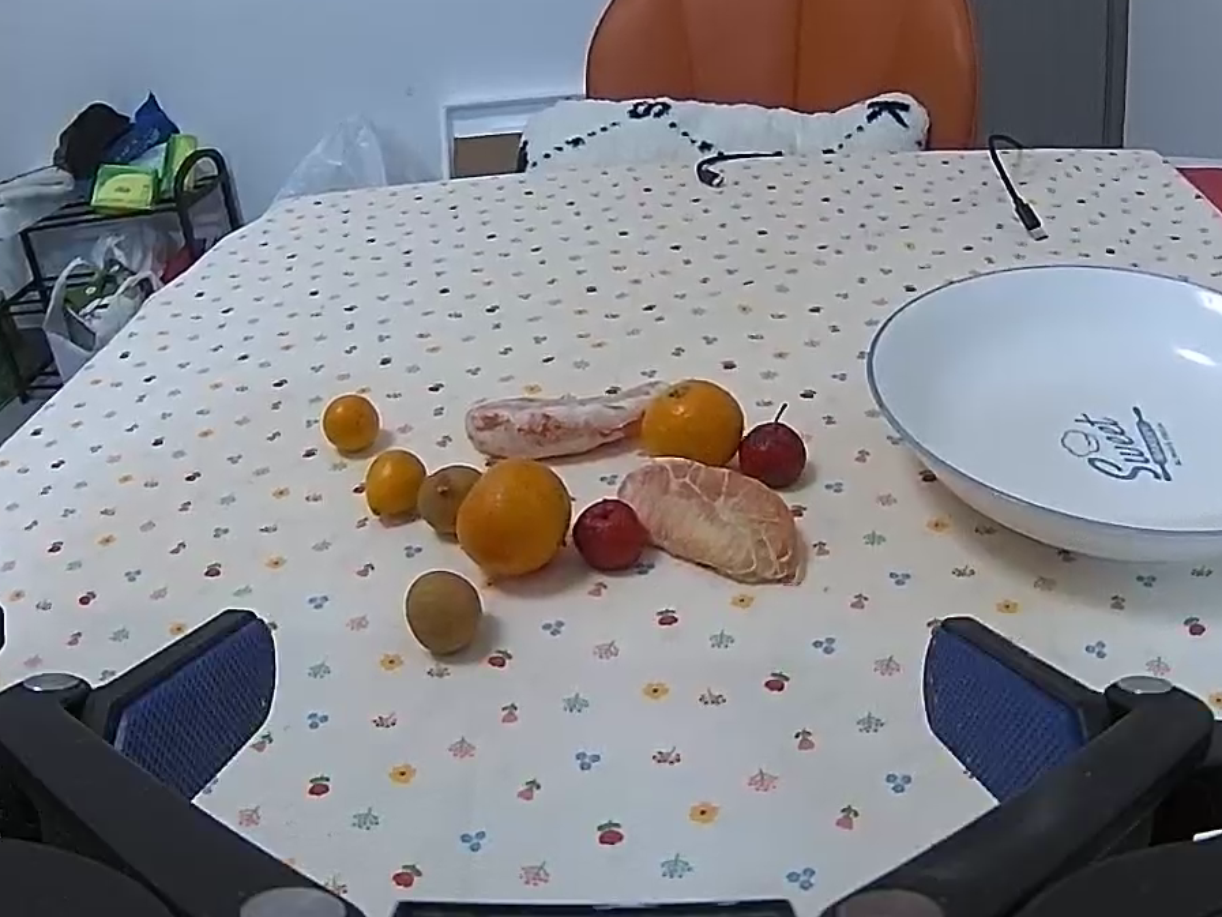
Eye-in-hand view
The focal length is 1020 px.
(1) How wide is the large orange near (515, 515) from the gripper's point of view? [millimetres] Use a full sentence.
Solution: The real-world width of the large orange near (515, 515) is close to 36 mm.
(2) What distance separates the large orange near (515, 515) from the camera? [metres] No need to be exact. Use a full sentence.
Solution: The range from the camera to the large orange near (515, 515) is 0.34 m.
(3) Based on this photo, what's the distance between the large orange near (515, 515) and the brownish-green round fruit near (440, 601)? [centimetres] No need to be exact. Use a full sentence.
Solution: distance from the large orange near (515, 515) to the brownish-green round fruit near (440, 601) is roughly 4 cm
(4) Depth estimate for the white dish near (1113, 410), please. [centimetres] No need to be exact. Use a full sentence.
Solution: Measured from the camera, the white dish near (1113, 410) is 40 cm away.
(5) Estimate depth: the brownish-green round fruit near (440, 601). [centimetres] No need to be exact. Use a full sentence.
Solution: In this image, the depth of the brownish-green round fruit near (440, 601) is roughly 32 cm.
